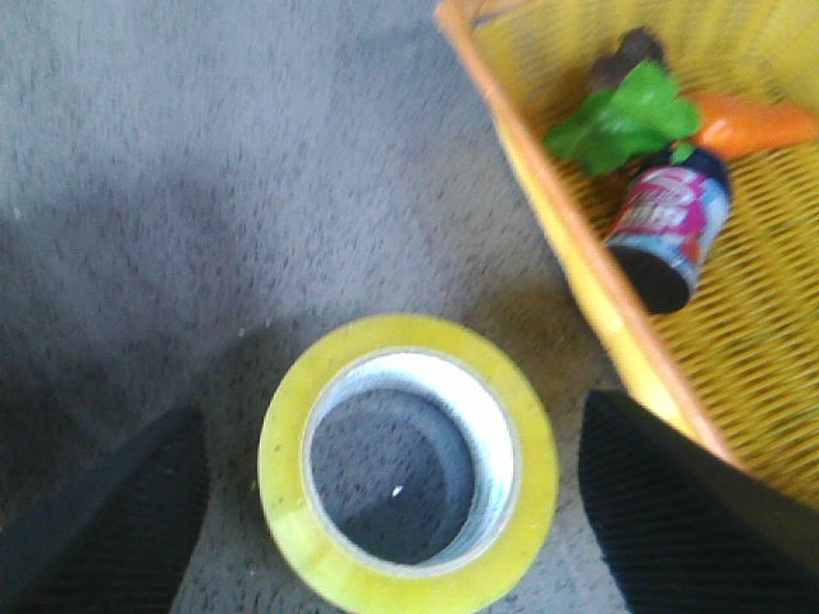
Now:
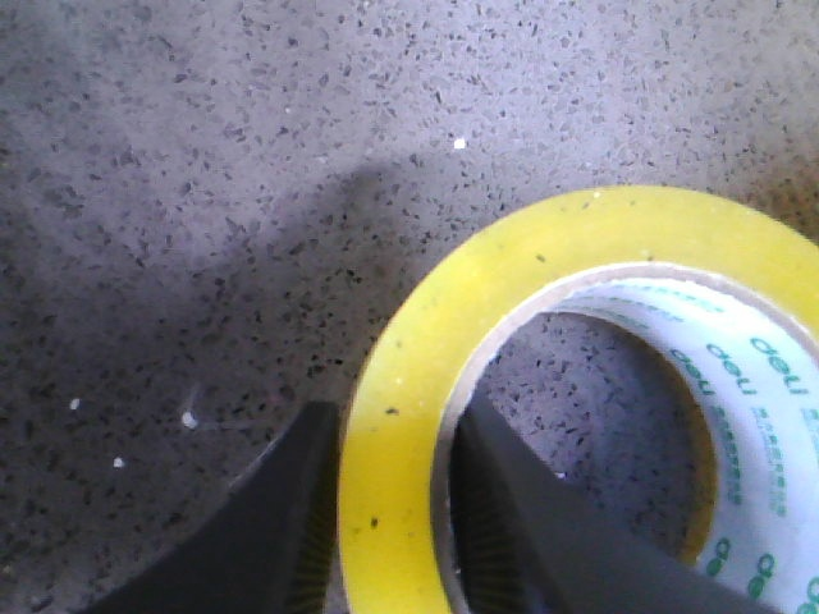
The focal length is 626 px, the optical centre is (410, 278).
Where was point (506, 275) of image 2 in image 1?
[320, 376]
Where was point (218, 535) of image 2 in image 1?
on the gripper
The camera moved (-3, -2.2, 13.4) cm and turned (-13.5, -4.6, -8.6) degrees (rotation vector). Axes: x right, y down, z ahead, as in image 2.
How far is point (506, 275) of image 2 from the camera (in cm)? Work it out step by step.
Match in image 1: (320, 376)
Lens distortion: small
Without the rotation = (320, 376) rotated by (13.5, 4.6, 8.6) degrees = (369, 217)
Shift in x = 369 - 506 = -137 px
Pixels from centre = 369 - 410 = -41 px
Depth = (focal length · move right - pixels from centre · move ahead) / shift = (626 · (-3) - (-41) · 13.4) / (-137) = (-1878 - (-549.4)) / (-137) = -1328.6 / (-137) = 9.7 cm
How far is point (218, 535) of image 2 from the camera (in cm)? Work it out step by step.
Match in image 1: it moves with the camera, so can't triangulate
Estimated depth ≈ 6.8 cm
